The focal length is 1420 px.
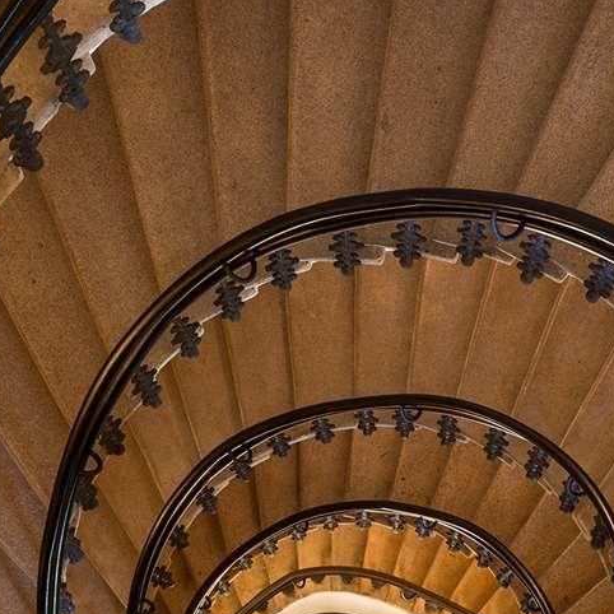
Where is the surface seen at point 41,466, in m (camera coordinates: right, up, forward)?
(-0.96, -0.58, 5.20)

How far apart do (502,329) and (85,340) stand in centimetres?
198

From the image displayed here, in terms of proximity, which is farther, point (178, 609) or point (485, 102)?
point (178, 609)

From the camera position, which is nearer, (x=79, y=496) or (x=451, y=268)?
(x=79, y=496)

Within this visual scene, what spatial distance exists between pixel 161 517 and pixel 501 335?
5.67ft

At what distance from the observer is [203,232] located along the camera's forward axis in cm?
516

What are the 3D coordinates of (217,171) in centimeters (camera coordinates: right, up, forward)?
(-32, 48, 502)

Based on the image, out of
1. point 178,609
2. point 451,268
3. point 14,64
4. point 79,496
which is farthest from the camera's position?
point 178,609

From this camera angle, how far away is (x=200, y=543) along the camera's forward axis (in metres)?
8.18

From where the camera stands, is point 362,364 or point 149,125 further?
point 362,364

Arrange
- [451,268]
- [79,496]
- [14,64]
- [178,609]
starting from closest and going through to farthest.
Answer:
[14,64]
[79,496]
[451,268]
[178,609]

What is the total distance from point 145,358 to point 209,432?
2108mm

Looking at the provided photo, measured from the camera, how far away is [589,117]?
4.75 metres

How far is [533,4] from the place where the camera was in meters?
4.66

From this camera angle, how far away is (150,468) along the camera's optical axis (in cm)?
655

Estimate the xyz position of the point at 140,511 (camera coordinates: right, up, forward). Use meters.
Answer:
(-0.77, -0.95, 6.67)

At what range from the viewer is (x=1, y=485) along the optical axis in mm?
4901

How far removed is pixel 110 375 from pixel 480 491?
3.95 m

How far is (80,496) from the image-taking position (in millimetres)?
4502

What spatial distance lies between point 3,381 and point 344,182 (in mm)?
1377

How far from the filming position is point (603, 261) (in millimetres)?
4194

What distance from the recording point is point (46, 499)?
17.3ft

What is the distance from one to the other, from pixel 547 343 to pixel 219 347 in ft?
4.81
